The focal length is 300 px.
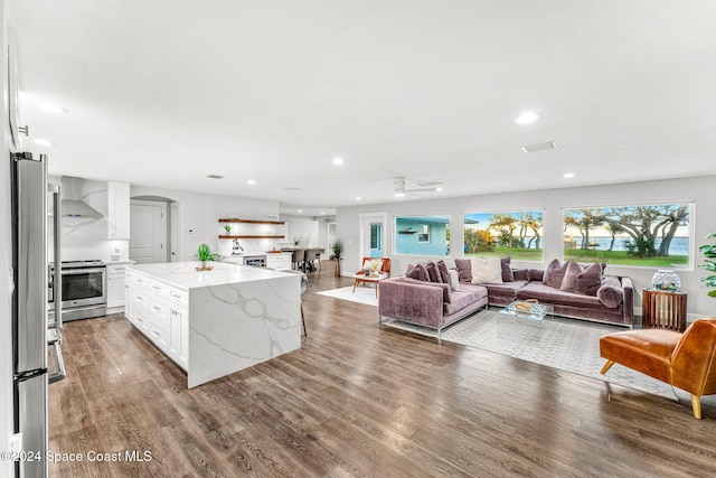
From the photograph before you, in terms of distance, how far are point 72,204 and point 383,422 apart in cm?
616

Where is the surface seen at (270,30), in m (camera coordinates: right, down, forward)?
(-0.43, -1.02, 1.45)

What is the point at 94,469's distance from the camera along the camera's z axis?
1786mm

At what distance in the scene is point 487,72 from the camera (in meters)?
1.78

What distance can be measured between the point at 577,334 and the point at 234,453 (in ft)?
14.9

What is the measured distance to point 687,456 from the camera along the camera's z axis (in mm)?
1899

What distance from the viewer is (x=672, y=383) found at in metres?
2.37

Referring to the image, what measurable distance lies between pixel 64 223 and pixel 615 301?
9.06 meters

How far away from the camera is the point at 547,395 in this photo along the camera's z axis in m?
2.59

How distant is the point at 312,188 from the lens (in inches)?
244

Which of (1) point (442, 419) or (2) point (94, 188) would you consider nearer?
(1) point (442, 419)

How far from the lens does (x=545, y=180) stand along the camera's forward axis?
5.22 meters

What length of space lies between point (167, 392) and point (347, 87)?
292cm

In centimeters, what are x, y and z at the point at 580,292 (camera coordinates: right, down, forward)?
(371, 90, 496)

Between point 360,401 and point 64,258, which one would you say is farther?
point 64,258

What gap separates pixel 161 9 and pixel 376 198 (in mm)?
6613

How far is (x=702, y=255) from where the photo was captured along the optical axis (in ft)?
15.6

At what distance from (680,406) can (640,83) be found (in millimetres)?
2558

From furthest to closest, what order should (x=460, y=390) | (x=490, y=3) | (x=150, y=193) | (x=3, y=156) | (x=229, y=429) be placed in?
(x=150, y=193) > (x=460, y=390) > (x=229, y=429) > (x=490, y=3) > (x=3, y=156)

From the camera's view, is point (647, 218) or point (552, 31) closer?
point (552, 31)

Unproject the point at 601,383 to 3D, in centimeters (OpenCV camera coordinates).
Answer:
(230, 136, 280)

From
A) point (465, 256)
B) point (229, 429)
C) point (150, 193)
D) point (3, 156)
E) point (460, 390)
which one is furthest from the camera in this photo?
point (465, 256)

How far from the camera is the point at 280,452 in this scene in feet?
6.32
